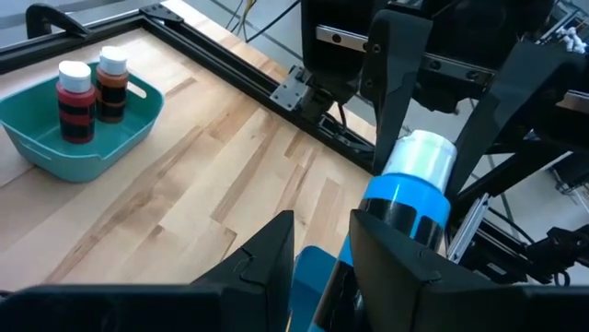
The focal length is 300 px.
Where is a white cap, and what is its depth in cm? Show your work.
Position in the image: (421, 158)
Edges: (394, 149), (452, 167)
Size in the image = sqrt((452 - 394)^2 + (167 - 149)^2) = 61 px
Real size: about 2.3 cm
Depth = focal length * real size / size in the image = 300 * 2.3 / 61 = 11.3 cm
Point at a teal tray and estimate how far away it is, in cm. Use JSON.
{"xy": [76, 161], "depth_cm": 29.9}
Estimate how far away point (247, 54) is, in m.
0.672
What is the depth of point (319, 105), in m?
0.565
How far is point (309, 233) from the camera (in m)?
0.444
